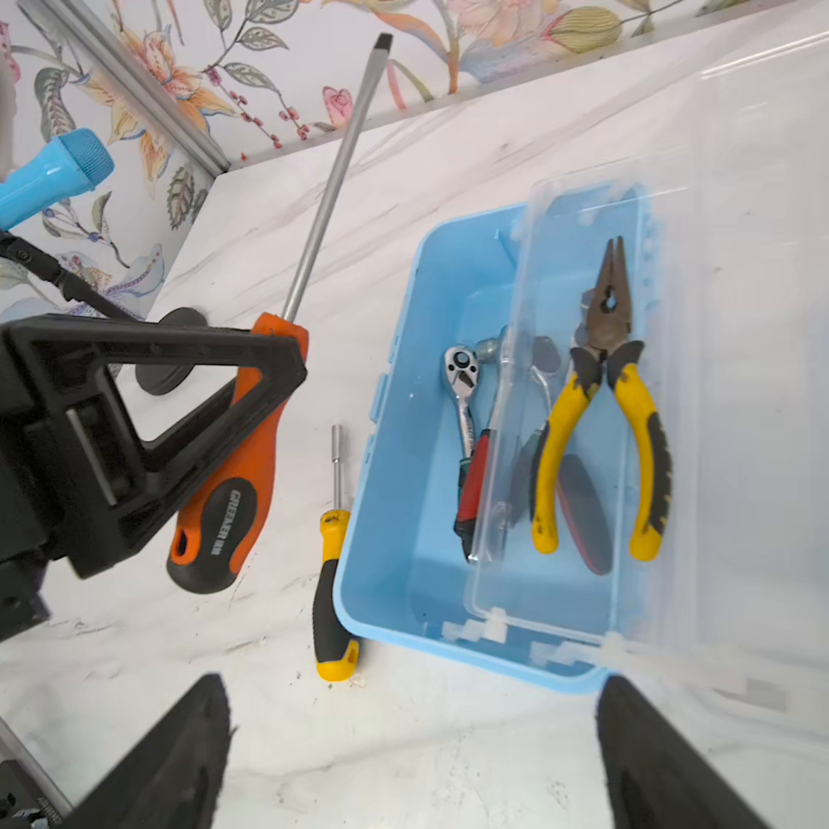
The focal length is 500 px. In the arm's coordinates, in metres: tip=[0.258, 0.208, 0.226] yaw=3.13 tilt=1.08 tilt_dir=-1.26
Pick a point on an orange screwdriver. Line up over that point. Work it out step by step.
Orange screwdriver: at (246, 449)
Spot straight below the gripper: (612, 721)
Gap right in the image ≈ -0.075 m
Gap up in the image ≈ 0.079 m
Image right, in the arm's axes = (cos(yaw), sin(yaw)) = (cos(3.13), sin(3.13)) = (-1.000, 0.012)
Image up, in the arm's axes = (-sin(yaw), cos(yaw)) = (-0.012, -1.000)
Move = gap right × image right + gap up × image up = -0.075 × (-1.000, 0.012) + 0.079 × (-0.012, -1.000) = (0.074, -0.080) m
Target = tip + move = (0.258, 0.208) + (0.074, -0.080) = (0.332, 0.128) m
Distance to move = √(0.074² + (-0.080)²) = 0.109 m
Lined up already (within 0.02 m)? 0.109 ≥ 0.02, so no
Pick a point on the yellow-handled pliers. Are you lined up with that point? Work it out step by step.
Yellow-handled pliers: at (637, 409)
Spot straight below the gripper: (612, 721)
Gap right in the image ≈ 0.049 m
Gap up in the image ≈ 0.113 m
Image right, in the arm's axes = (cos(yaw), sin(yaw)) = (cos(3.13), sin(3.13)) = (-1.000, 0.012)
Image up, in the arm's axes = (-sin(yaw), cos(yaw)) = (-0.012, -1.000)
Move = gap right × image right + gap up × image up = 0.049 × (-1.000, 0.012) + 0.113 × (-0.012, -1.000) = (-0.050, -0.112) m
Target = tip + move = (0.258, 0.208) + (-0.050, -0.112) = (0.208, 0.096) m
Distance to move = √((-0.050)² + (-0.112)²) = 0.123 m
Lined up (within 0.02 m)? 0.123 ≥ 0.02, so no
